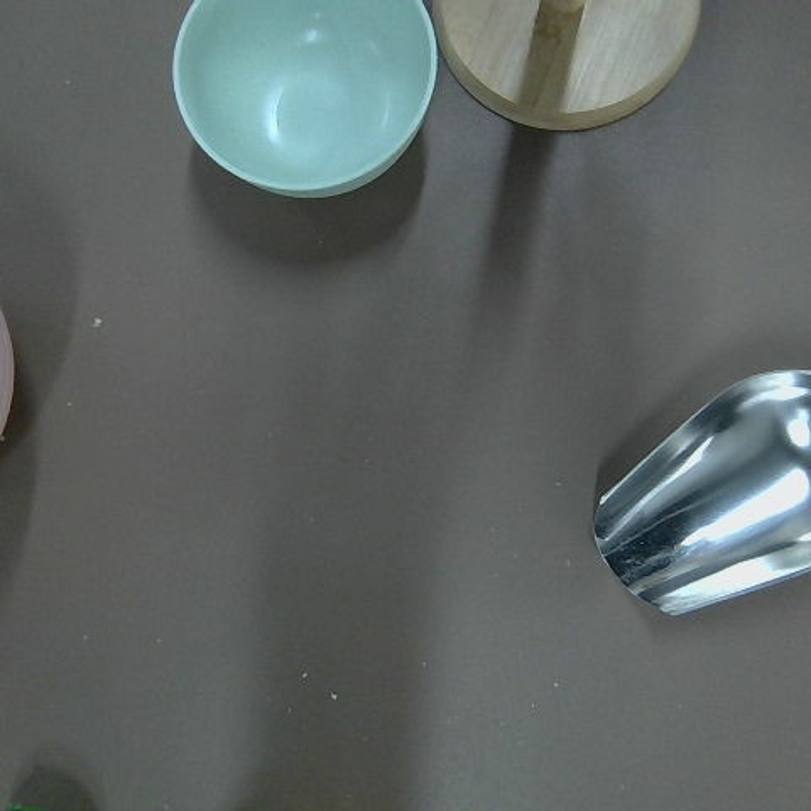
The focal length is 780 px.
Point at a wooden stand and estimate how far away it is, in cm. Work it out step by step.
Position in the image: (551, 63)
Endpoints: (448, 65), (680, 65)
Apparent size = 680 − 448 = 232 px
Physical size ≈ 12.9 cm
Depth = focal length × physical size ÷ apparent size = 780 × 12.9 ÷ 232 = 43.4 cm
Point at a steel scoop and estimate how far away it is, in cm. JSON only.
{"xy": [776, 480], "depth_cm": 38.9}
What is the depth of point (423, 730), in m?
0.412
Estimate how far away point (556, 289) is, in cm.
43.4
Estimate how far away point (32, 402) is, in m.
0.442
